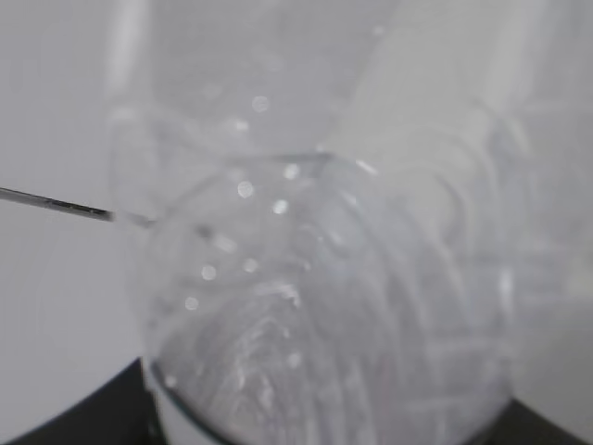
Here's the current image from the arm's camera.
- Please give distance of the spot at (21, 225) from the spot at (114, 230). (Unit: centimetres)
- 6.5 centimeters.
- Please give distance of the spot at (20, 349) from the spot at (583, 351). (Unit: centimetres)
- 36.6 centimeters.
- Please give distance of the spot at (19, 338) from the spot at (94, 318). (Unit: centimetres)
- 5.3 centimeters.
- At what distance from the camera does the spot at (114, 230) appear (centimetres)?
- 35.2 centimeters.
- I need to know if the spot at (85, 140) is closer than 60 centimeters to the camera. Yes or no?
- Yes.
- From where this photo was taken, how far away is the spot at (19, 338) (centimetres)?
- 34.7 centimeters.
